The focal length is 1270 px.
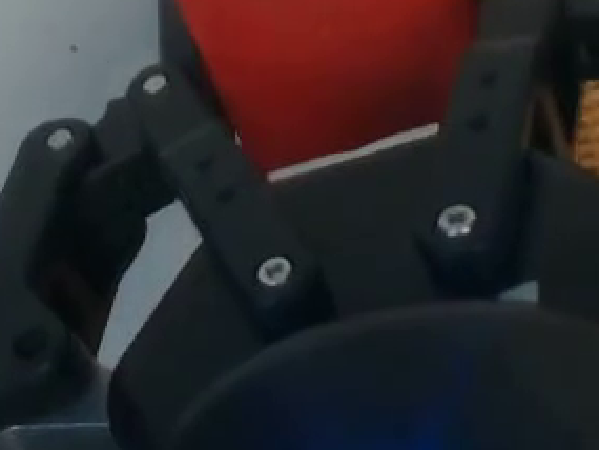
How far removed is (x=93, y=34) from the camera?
0.38 m

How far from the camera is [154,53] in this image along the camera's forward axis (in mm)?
387

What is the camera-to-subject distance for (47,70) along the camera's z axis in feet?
1.28

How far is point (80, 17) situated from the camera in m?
0.38
